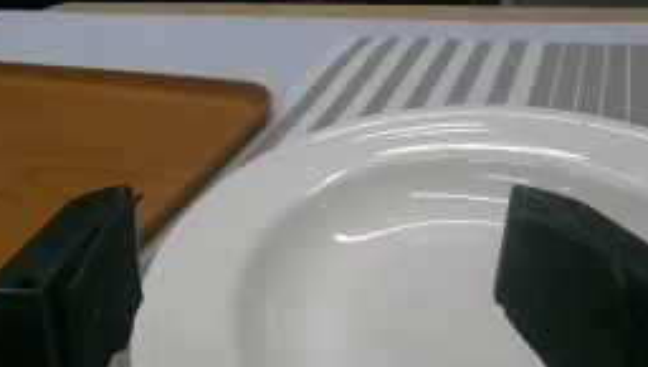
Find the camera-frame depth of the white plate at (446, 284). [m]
about 0.207m
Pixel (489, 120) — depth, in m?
about 0.250m
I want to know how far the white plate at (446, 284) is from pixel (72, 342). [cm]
about 16.0cm
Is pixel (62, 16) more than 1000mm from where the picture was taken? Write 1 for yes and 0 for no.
0
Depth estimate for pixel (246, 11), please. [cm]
about 58.8cm
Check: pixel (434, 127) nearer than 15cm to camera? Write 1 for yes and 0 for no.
0
